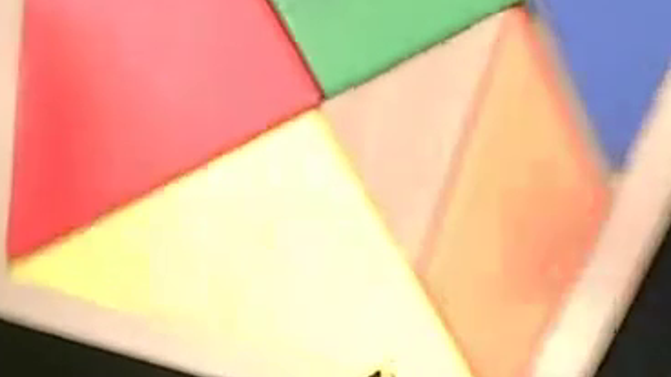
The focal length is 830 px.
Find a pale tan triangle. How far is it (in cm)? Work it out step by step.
Position in the image: (400, 122)
Edge pixels: (335, 96), (459, 140)
Size in the image = √((459 - 335)² + (140 - 96)²) = 132 px
True size ≈ 2.3 cm
Depth = focal length × true size / size in the image = 830 × 2.3 / 132 = 14.5 cm
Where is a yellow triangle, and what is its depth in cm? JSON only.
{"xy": [265, 250], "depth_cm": 15.9}
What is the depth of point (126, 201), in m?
0.155
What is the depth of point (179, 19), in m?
0.141
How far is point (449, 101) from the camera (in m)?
0.146
